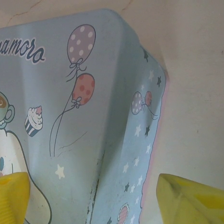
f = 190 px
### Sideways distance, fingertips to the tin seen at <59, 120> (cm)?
It's 1.6 centimeters left.

